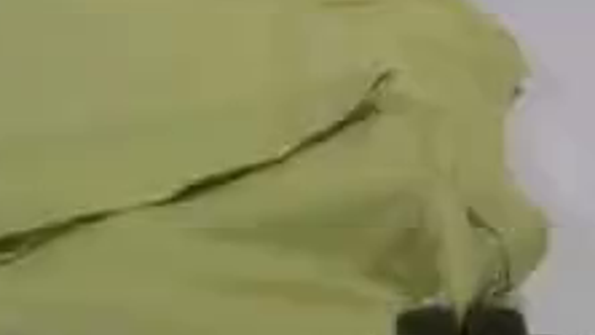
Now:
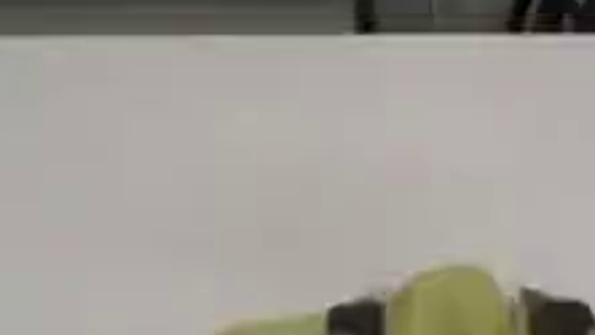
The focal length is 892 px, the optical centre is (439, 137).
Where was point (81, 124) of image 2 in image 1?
out of view
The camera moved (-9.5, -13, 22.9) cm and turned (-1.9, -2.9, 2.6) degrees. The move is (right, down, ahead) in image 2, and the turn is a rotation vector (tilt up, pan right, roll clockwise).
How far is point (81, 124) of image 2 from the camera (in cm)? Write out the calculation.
Same point in image 1: out of view, so can't triangulate
Estimated depth ≈ 32.0 cm
